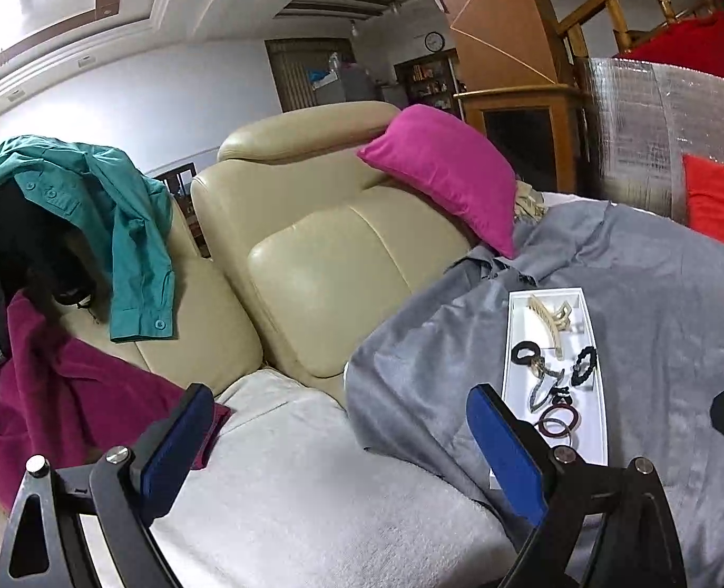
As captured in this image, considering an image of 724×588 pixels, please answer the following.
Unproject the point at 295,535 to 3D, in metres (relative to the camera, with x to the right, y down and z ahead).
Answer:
(-0.067, 0.260, 0.274)

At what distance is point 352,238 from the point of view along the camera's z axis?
613mm

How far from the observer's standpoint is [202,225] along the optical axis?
72.5 cm

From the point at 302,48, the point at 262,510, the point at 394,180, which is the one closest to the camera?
the point at 262,510

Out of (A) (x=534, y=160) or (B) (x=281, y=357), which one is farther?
(A) (x=534, y=160)

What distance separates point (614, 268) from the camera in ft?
1.97

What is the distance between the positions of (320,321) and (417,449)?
0.28m

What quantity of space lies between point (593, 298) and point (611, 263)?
22.3 centimetres

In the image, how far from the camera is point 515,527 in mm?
306

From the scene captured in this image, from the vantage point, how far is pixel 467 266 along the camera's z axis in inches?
26.35

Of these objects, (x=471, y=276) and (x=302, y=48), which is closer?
(x=471, y=276)

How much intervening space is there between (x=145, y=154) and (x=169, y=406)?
147.31 inches

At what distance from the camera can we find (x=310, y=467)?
0.36 meters

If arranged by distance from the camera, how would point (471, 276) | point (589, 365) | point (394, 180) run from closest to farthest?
point (589, 365) → point (471, 276) → point (394, 180)

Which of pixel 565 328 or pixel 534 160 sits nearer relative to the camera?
pixel 565 328

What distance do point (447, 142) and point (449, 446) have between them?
1.979 feet

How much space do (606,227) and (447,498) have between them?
74.9cm

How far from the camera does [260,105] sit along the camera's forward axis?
3626mm

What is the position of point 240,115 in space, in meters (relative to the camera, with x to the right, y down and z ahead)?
(-1.521, -2.304, 3.498)

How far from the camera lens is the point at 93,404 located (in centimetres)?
36.4

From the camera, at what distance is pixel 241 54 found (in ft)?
10.59

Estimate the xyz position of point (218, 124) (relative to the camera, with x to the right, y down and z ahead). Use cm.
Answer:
(-174.1, -213.6, 335.9)

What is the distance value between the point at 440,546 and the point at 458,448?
139 mm
